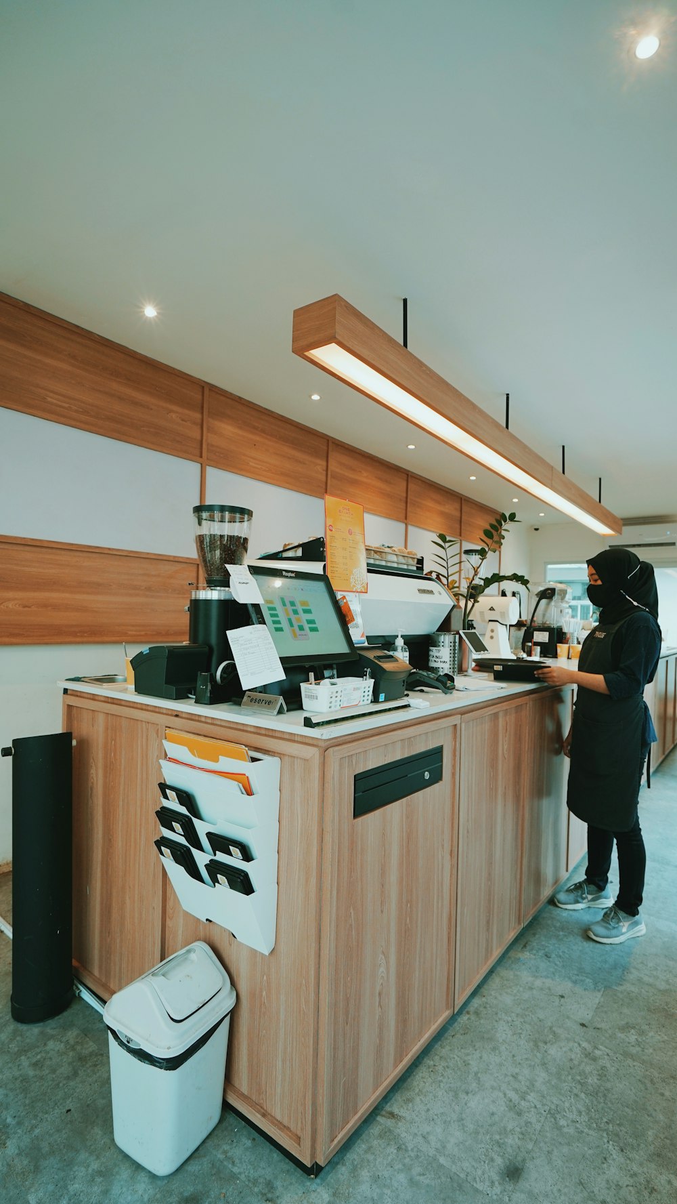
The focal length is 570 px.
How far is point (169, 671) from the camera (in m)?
1.567
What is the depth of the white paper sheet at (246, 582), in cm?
142.4
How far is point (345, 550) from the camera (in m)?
1.882
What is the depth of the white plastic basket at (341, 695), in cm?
140.3
